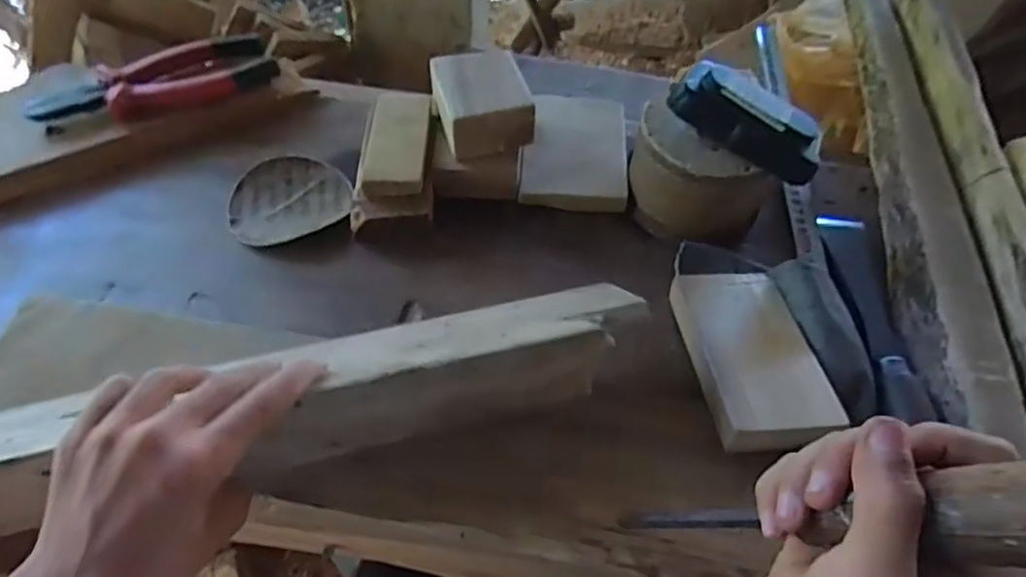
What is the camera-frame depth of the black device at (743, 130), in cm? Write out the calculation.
Opposite edges: (674, 82), (818, 167)
Actual size across the view: about 11.3 cm
Apparent size = sqrt((818 - 674)^2 + (167 - 82)^2) = 167 px
Focal length: about 650 px
Depth = focal length * actual size / apparent size = 650 * 11.3 / 167 = 44.0 cm
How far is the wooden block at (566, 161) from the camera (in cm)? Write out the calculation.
Opposite edges: (574, 97), (574, 211)
Actual size across the view: about 9.3 cm
Apparent size = 211 - 97 = 114 px
Depth = focal length * actual size / apparent size = 650 * 9.3 / 114 = 53.0 cm
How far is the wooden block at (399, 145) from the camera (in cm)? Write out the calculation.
Opposite edges: (400, 93), (389, 196)
Actual size across the view: about 7.8 cm
Apparent size = sqrt((400 - 389)^2 + (196 - 93)^2) = 104 px
Depth = focal length * actual size / apparent size = 650 * 7.8 / 104 = 48.8 cm
